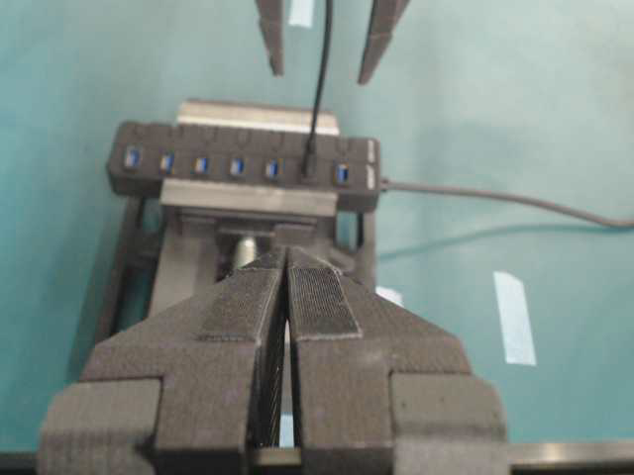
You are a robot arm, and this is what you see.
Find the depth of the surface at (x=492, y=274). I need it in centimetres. About 40 centimetres.
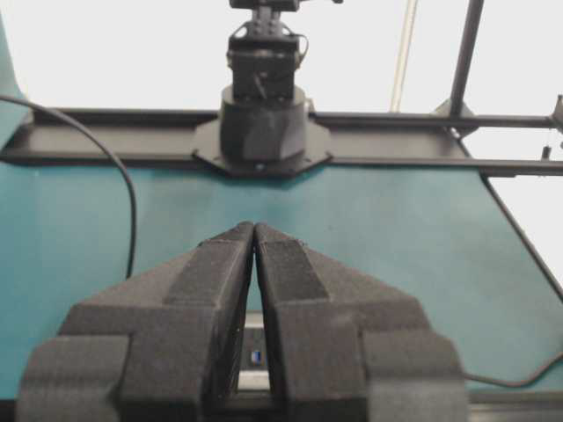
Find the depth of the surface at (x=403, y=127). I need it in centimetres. About 92 centimetres.
